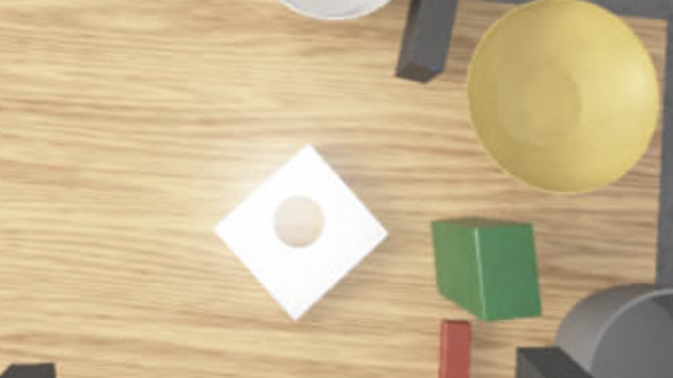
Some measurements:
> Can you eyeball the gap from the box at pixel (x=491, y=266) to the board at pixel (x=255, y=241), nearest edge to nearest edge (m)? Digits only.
0.033
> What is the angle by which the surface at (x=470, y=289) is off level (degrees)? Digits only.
90
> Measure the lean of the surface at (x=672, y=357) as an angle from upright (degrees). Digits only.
90
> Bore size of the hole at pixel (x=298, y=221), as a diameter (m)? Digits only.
0.037
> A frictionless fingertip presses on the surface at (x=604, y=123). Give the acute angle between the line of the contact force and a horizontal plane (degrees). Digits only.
52
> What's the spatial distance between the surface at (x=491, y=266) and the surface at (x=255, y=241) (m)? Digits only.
0.155
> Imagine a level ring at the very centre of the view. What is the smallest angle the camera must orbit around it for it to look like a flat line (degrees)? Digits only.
83
